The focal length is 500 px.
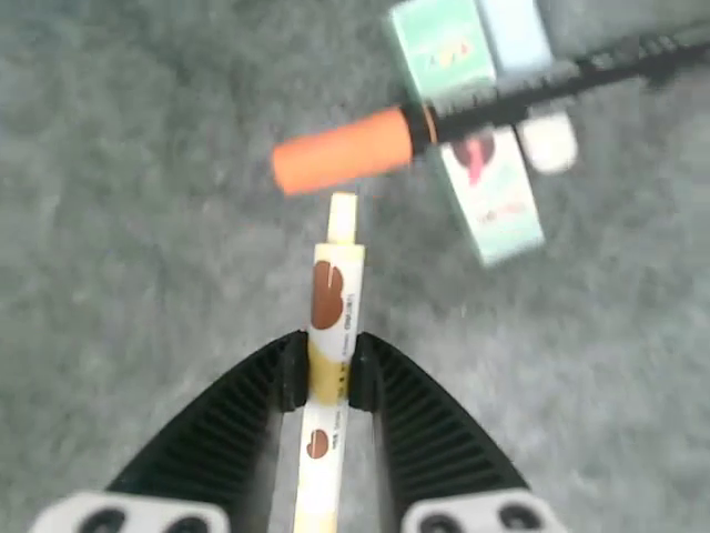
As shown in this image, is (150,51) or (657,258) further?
(657,258)

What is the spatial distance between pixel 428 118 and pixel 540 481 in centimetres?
13.0

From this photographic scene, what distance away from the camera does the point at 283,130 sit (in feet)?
0.40

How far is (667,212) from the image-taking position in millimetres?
129

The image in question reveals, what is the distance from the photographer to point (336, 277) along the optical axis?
0.395 feet

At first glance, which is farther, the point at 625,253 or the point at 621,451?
the point at 621,451

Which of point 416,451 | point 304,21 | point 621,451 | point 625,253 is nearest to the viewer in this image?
point 416,451

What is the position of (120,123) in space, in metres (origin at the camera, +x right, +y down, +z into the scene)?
(-0.059, -0.034, 0.121)

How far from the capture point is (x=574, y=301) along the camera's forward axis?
0.14 meters

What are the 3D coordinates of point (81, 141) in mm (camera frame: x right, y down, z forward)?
(-70, -31, 123)

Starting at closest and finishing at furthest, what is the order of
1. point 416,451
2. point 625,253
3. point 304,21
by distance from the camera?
point 416,451 → point 304,21 → point 625,253

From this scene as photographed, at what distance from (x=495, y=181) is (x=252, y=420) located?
0.07 meters

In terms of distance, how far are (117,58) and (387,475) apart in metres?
0.11

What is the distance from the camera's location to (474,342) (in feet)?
0.48

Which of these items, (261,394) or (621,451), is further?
(621,451)

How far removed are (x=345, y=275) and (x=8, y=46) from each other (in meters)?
0.09

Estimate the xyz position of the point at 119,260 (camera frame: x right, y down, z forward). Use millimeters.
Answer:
(-67, -2, 135)

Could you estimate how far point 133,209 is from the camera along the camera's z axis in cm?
13.0

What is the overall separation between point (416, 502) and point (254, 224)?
0.262 ft

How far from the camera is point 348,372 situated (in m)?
0.13

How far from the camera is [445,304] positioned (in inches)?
5.54

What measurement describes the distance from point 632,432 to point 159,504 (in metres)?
0.14

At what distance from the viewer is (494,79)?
0.10 metres
